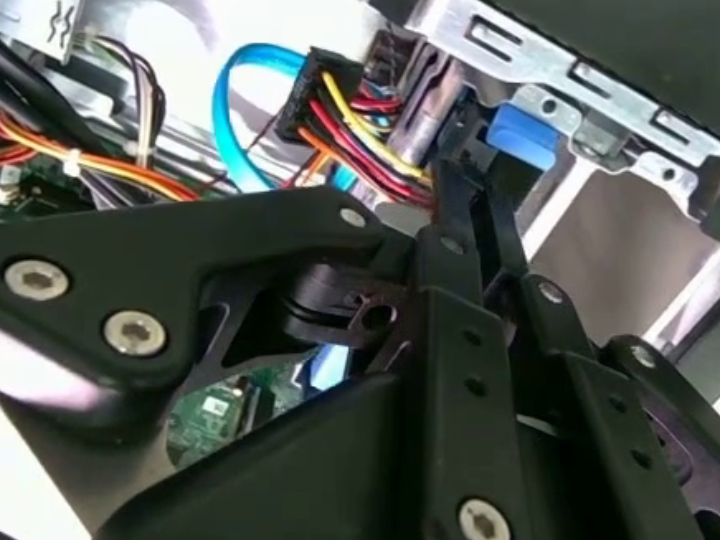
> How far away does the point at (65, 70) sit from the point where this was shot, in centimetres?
30.7 centimetres
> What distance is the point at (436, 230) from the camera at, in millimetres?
121 millimetres
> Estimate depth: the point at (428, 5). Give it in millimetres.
129 millimetres
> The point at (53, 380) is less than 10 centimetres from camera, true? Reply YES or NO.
YES
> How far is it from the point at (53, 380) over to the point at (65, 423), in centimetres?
0.6 centimetres
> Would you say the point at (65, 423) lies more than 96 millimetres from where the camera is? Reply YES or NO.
NO
